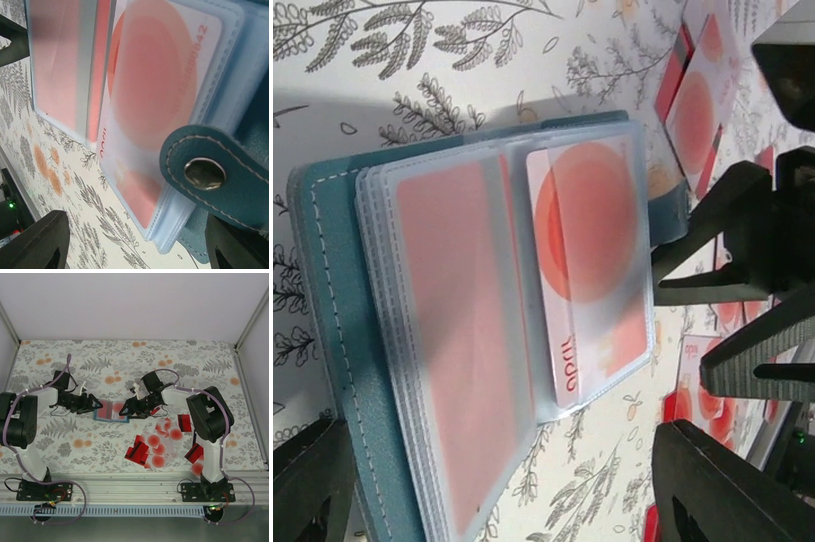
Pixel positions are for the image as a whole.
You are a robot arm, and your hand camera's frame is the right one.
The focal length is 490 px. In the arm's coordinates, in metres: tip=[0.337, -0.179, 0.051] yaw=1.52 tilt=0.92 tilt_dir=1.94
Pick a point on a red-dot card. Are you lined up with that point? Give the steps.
Red-dot card: at (591, 243)
Where the gripper would land, going straight down: (430, 417)
Error right in the image ≈ 0.078 m
Error up in the image ≈ 0.035 m
Image right, in the arm's axes = (cos(yaw), sin(yaw)) = (cos(1.52), sin(1.52)) = (0.051, 0.999)
Image up, in the arm's axes = (-sin(yaw), cos(yaw)) = (-0.999, 0.051)
Move = error right * image right + error up * image up = 0.078 * (0.051, 0.999) + 0.035 * (-0.999, 0.051) = (-0.031, 0.080) m
Goal = tip + move = (0.337, -0.179) + (-0.031, 0.080) = (0.306, -0.099) m
Length of the move = sqrt((-0.031)^2 + 0.080^2) = 0.086 m
Lined up (within 0.02 m)? 0.086 >= 0.02, so no
